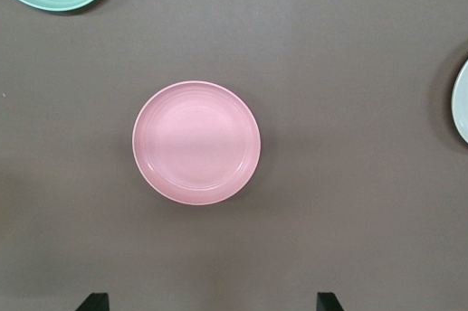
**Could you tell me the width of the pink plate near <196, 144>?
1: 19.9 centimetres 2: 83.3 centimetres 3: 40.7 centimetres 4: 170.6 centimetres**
1: 19.9 centimetres

